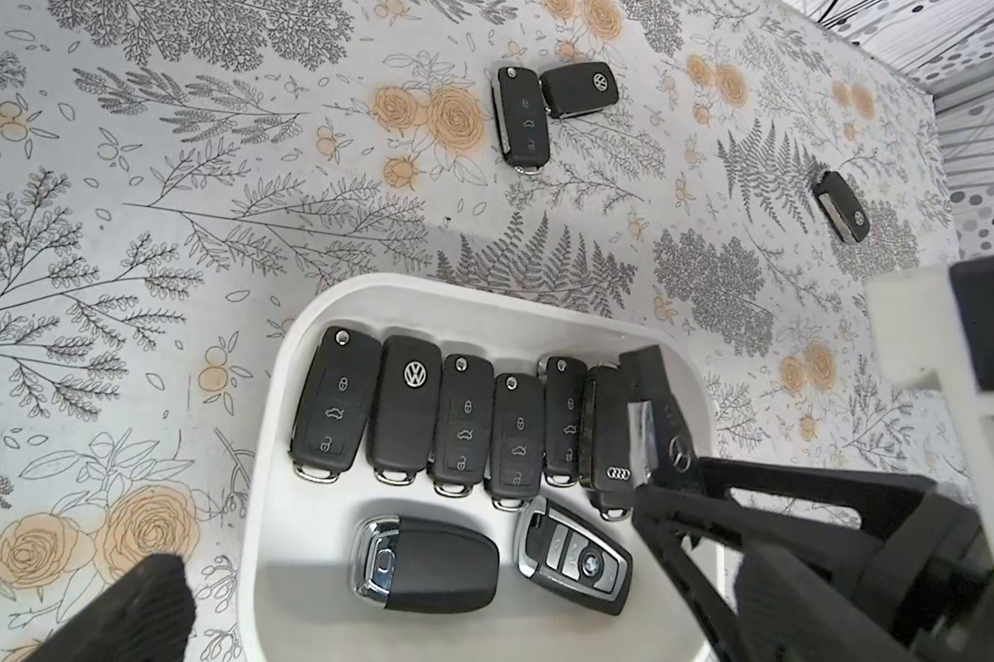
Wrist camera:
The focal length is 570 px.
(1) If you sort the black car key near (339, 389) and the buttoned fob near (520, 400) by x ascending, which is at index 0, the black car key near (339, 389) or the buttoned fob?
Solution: the black car key
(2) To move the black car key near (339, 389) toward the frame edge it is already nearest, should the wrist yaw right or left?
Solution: right
